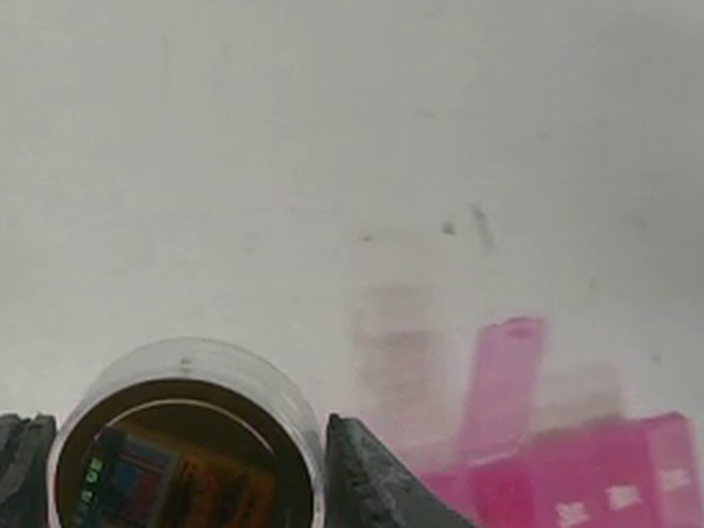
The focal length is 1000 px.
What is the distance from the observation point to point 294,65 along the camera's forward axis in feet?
0.940

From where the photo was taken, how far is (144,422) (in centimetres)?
13.2

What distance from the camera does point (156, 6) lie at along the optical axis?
0.257 metres

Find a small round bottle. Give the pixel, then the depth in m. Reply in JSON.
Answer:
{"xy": [187, 508], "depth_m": 0.135}

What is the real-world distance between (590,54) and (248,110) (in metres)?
0.167

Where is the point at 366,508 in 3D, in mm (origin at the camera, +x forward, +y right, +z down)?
(110, 1, 27)

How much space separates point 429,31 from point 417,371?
110 mm

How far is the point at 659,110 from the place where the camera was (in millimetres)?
416

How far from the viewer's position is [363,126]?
301 mm

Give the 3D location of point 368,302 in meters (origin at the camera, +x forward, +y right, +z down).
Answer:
(0.289, 0.004, 0.011)

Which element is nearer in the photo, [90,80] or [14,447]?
[14,447]

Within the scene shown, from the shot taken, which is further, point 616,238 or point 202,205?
point 616,238

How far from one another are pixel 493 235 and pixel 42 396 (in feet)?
0.551

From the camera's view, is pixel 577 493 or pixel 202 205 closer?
pixel 202 205

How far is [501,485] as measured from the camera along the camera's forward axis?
281mm

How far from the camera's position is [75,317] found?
22.4 centimetres

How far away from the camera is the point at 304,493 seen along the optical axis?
0.451ft

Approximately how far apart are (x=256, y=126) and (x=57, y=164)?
0.063 m
